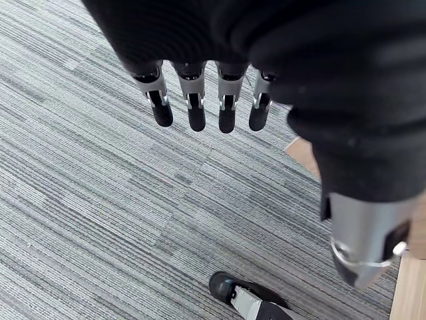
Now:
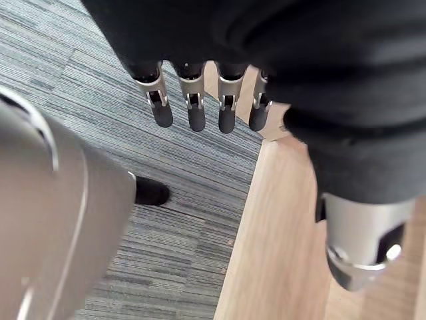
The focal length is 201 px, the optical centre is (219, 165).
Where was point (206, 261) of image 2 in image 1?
out of view
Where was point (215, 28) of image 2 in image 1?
on the gripper
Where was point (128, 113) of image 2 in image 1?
[250, 209]
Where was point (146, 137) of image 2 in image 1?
[266, 236]
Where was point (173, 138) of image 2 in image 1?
[294, 240]
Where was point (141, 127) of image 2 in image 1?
[262, 224]
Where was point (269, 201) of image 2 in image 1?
out of view
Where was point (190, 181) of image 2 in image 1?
[312, 297]
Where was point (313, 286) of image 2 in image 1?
out of view
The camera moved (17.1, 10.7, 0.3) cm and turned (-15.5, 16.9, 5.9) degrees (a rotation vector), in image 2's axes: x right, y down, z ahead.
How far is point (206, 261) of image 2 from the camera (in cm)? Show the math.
Same point in image 1: out of view, so can't triangulate
Estimated depth ≈ 58.8 cm
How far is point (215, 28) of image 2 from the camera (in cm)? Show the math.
Same point in image 1: it moves with the camera, so can't triangulate
Estimated depth ≈ 5.1 cm
